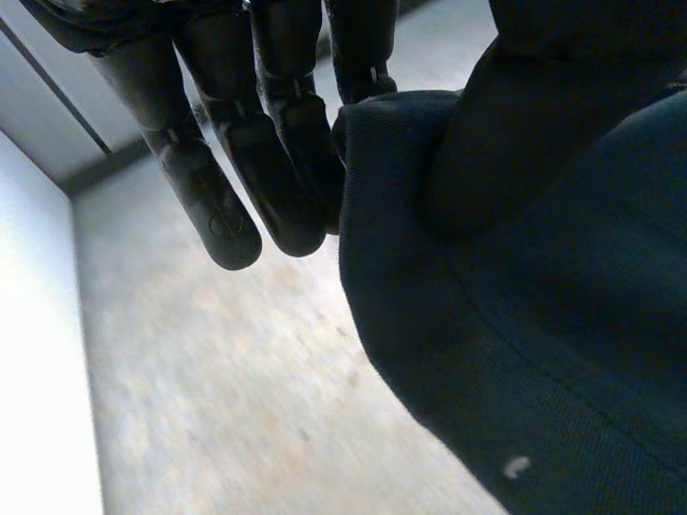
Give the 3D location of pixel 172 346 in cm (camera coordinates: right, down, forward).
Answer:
(-31.8, 15.7, 77.4)

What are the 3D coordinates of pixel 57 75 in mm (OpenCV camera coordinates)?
(-717, -464, 1042)

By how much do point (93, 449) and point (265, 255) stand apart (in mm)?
438

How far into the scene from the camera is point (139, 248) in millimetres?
998

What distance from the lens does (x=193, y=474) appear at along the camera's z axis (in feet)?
1.98

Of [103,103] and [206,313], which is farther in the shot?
[103,103]

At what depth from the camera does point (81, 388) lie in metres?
0.74

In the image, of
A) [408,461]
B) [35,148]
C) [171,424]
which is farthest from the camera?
[35,148]

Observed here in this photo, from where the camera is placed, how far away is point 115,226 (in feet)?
3.56

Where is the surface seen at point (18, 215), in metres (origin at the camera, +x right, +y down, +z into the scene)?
(-0.709, -0.100, 0.909)

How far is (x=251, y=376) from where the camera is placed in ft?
2.25

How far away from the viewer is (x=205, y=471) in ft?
1.98

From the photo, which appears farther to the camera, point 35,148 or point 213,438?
point 35,148

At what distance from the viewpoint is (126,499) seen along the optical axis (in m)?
0.61

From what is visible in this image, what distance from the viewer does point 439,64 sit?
109.7cm

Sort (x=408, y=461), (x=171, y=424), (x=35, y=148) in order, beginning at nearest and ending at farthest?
(x=408, y=461)
(x=171, y=424)
(x=35, y=148)

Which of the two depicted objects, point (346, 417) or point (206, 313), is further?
point (206, 313)

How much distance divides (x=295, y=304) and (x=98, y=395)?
1.277 feet

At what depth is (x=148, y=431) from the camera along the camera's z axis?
0.67 metres

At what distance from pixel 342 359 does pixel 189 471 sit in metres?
0.28

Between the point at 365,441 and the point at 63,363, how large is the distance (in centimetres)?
56.0

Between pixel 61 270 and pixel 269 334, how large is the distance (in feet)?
1.81

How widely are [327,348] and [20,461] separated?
0.44 metres
